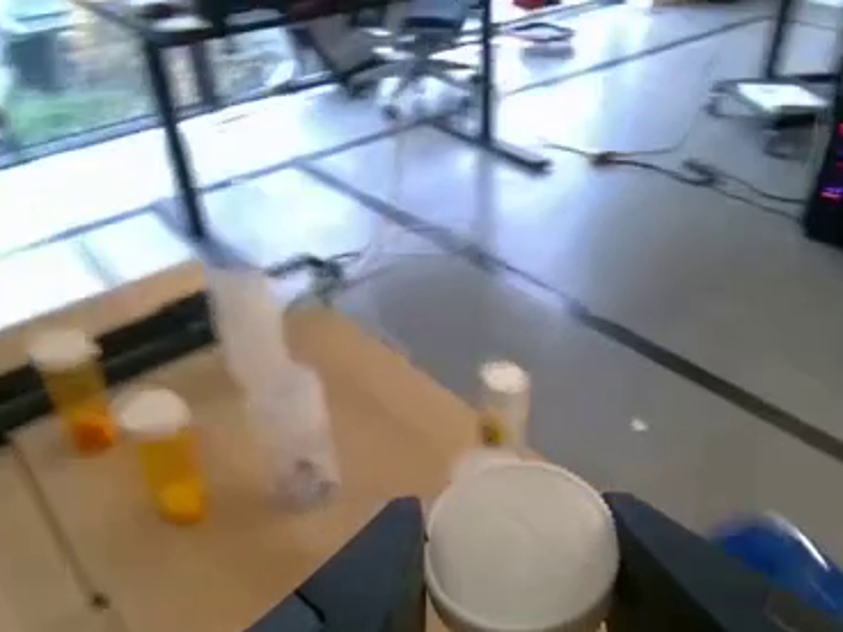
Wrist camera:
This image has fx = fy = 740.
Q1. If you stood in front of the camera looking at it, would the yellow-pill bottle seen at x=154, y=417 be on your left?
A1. No

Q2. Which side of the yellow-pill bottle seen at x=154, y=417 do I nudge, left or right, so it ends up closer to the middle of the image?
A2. Left

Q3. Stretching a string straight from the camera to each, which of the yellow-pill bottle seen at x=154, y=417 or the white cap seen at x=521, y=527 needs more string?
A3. The yellow-pill bottle

